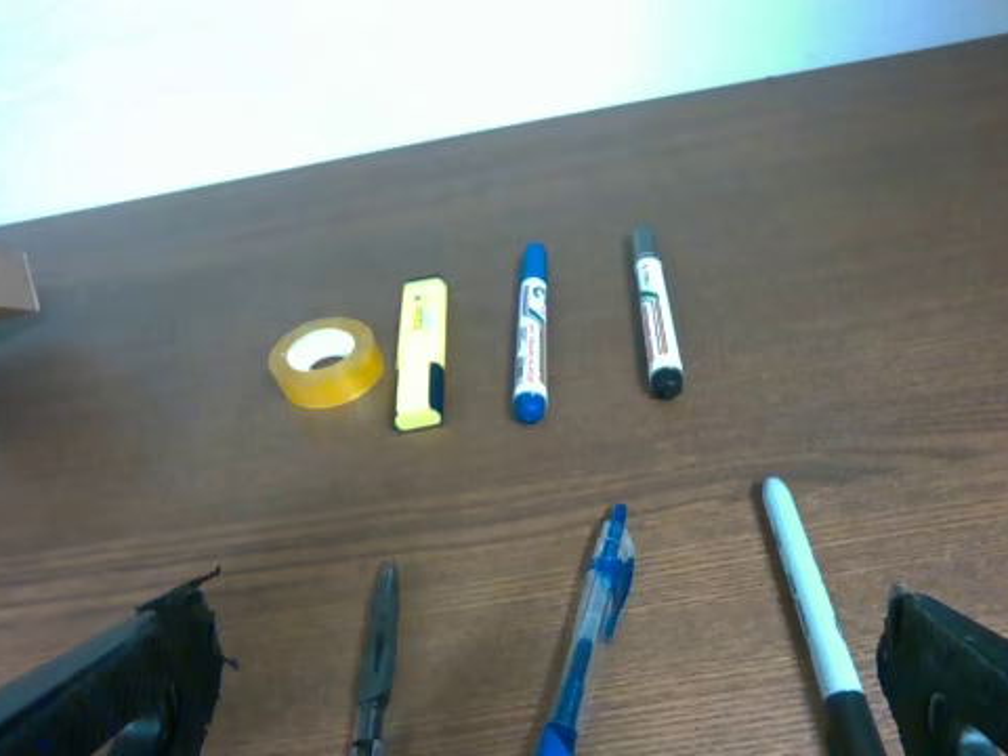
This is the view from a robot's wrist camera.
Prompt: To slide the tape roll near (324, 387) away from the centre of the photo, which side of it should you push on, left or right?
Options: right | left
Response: right

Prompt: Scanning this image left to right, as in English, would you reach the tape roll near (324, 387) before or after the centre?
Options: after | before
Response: before

